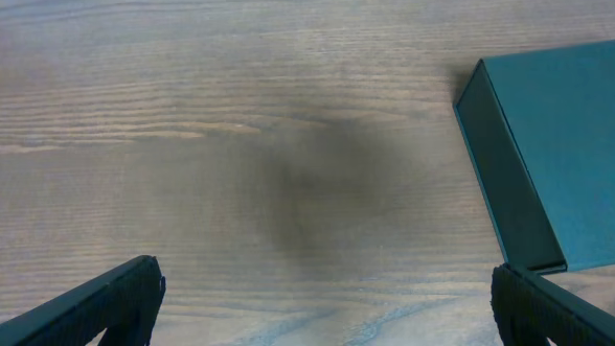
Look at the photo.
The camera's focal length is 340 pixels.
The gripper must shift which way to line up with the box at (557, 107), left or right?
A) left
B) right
B)
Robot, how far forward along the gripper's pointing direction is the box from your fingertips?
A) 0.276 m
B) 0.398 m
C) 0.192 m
C)
